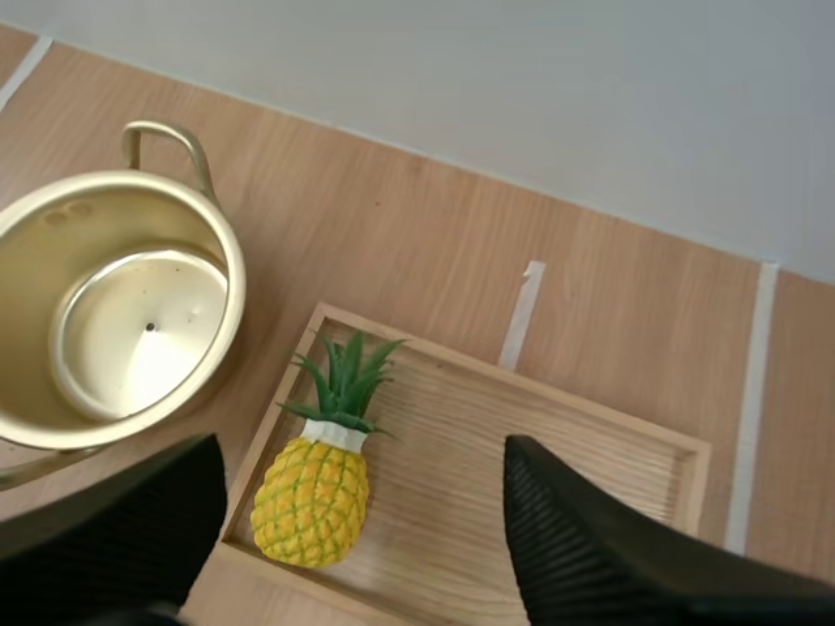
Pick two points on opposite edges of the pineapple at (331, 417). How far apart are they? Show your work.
Real span ~ 11.9 cm
Edges: (296, 565), (351, 338)
Apparent span = sqrt((351 - 296)**2 + (565 - 338)**2) = 234 px
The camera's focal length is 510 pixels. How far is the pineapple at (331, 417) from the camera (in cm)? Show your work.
Distance = focal length * real span / apparent span = 510 * 11.9 / 234 = 25.9 cm
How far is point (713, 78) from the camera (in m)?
0.258
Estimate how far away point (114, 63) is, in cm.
42.8
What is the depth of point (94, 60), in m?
0.428
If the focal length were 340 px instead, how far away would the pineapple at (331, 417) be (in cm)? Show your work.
Distance = focal length * real span / apparent span = 340 * 11.9 / 234 = 17.3 cm
